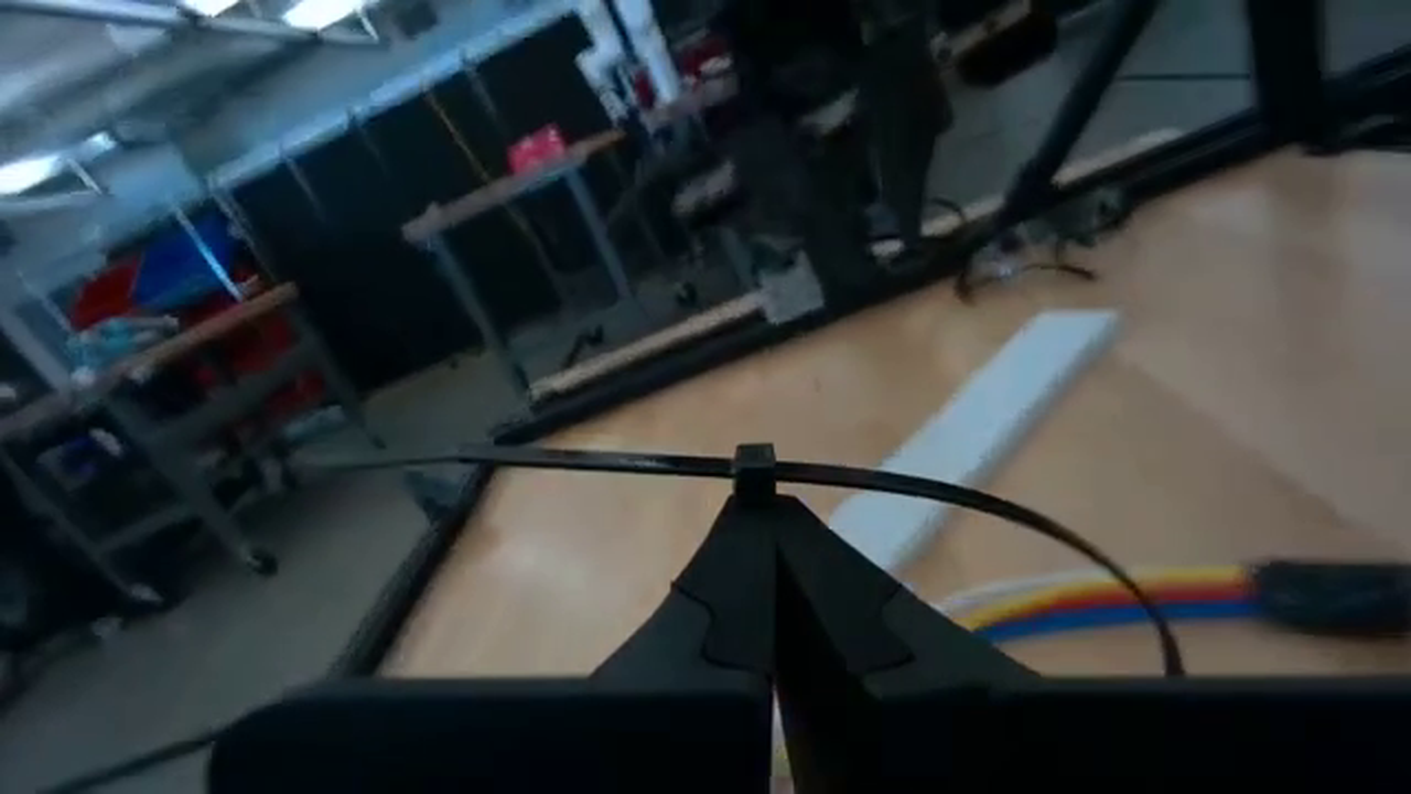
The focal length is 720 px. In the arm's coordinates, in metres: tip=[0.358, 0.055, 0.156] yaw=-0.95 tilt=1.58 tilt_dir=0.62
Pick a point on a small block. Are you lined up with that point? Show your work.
Small block: pixel (752, 462)
Spot straight below the gripper: (776, 528)
Gap right in the image ≈ 0.001 m
Gap up in the image ≈ 0.002 m
Image right, in the arm's axes = (cos(yaw), sin(yaw)) = (cos(-0.95), sin(-0.95)) = (0.582, -0.813)
Image up, in the arm's axes = (-sin(yaw), cos(yaw)) = (0.813, 0.582)
Move = gap right × image right + gap up × image up = 0.001 × (0.582, -0.813) + 0.002 × (0.813, 0.582) = (0.002, 0.000) m
New position = tip + move = (0.358, 0.055) + (0.002, 0.000) = (0.360, 0.055) m
Length of the move = √(0.002² + 0.000²) = 0.002 m
Lined up (within 0.02 m)? 0.002 < 0.02, so yes
